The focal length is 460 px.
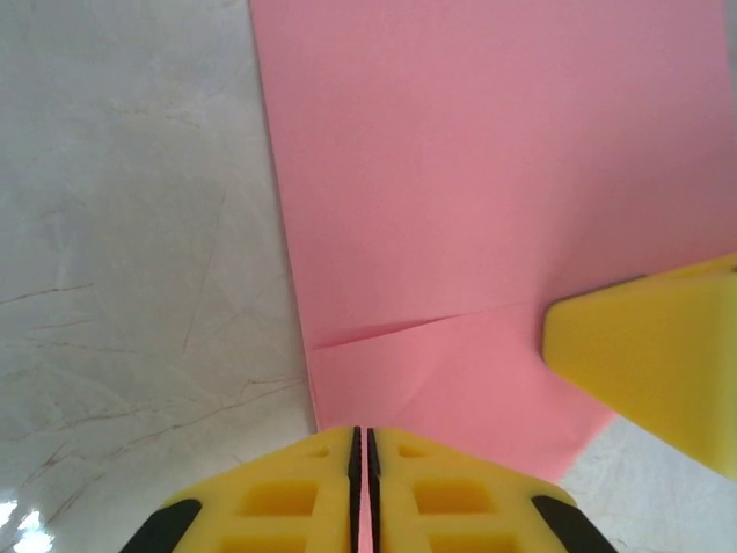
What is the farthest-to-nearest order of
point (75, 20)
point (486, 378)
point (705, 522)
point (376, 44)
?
1. point (705, 522)
2. point (486, 378)
3. point (376, 44)
4. point (75, 20)

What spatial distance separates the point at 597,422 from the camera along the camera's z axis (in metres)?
0.15

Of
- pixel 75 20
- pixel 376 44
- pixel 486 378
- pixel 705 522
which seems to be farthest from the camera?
pixel 705 522

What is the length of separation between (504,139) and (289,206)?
0.06 metres

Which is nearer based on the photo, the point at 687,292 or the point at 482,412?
the point at 687,292

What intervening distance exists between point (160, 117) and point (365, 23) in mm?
51

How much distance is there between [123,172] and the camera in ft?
0.28

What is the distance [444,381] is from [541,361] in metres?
0.03

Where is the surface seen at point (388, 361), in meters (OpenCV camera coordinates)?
(0.005, 0.021, 0.114)

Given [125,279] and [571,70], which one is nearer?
[125,279]

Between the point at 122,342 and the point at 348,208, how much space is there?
0.06 meters

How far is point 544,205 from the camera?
13.2 cm

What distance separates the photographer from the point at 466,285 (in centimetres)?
12.3

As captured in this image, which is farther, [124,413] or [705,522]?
[705,522]

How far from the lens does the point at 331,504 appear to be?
0.201 ft

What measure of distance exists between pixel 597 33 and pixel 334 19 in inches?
3.35

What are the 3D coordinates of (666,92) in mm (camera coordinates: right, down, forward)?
(99, -61, 151)

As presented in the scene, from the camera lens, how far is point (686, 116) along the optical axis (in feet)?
0.51

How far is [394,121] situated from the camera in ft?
0.36

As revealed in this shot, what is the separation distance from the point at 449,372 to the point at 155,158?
0.09 metres

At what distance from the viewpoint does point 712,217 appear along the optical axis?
162 mm

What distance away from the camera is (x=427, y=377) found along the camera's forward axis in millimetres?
119

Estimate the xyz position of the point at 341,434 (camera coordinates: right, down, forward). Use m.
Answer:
(-0.005, 0.029, 0.084)
